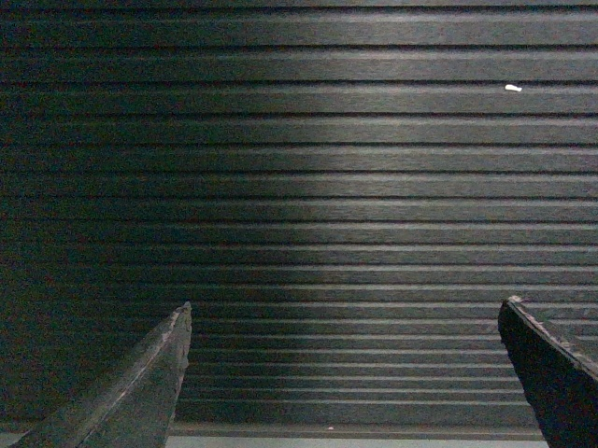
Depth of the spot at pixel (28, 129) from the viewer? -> It's about 0.282 m away.
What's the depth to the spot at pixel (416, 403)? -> It's 0.435 m away.
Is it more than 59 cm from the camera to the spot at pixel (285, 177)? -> No.
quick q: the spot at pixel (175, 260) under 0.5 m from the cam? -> Yes.
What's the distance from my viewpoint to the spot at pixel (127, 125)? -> It's roughly 0.279 m from the lens.
